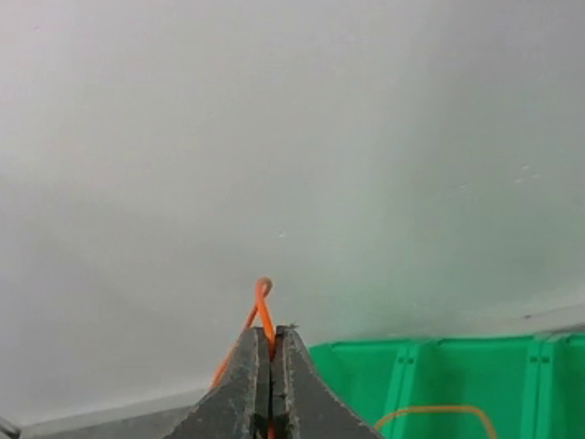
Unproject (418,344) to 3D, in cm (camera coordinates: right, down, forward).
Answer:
(12.1, 12.1, 61.6)

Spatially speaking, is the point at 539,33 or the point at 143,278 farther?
the point at 143,278

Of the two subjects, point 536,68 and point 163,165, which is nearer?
point 536,68

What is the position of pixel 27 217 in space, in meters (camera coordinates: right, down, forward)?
(-0.270, -0.001, 0.648)

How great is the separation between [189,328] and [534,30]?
1.579ft

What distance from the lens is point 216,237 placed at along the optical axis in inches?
25.26

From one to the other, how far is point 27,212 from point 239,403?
60.3 centimetres

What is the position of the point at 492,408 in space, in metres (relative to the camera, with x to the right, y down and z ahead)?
(0.192, 0.182, 0.608)

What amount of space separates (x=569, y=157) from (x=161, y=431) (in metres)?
0.58

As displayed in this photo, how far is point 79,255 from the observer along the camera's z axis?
0.68 m

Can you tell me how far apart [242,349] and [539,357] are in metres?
0.48

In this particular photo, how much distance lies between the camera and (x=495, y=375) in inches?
24.50

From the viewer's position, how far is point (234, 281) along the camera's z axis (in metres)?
0.68

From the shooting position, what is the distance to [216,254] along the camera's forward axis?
0.66 metres

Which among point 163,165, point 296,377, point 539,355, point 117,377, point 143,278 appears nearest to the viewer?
point 296,377

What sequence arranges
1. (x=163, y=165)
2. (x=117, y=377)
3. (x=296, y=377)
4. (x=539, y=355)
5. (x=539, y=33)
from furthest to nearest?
(x=117, y=377), (x=163, y=165), (x=539, y=355), (x=539, y=33), (x=296, y=377)

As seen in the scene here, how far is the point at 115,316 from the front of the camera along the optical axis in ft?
2.45

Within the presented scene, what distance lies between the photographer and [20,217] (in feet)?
2.13

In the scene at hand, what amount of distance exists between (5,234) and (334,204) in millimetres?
347

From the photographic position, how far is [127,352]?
2.608 feet

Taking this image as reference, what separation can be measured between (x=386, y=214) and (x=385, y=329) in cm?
17.2

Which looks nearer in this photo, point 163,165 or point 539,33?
point 539,33

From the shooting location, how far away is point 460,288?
2.164 ft
